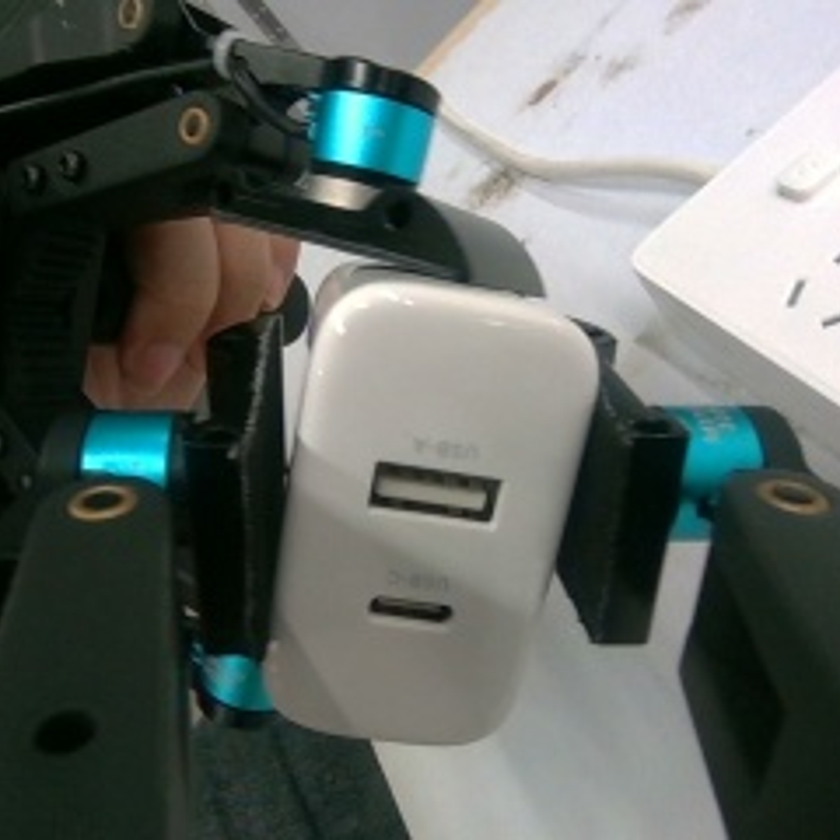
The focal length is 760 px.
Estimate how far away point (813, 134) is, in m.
0.200
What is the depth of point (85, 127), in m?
0.127
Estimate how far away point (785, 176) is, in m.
0.195
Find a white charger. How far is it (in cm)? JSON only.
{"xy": [453, 376], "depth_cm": 8.7}
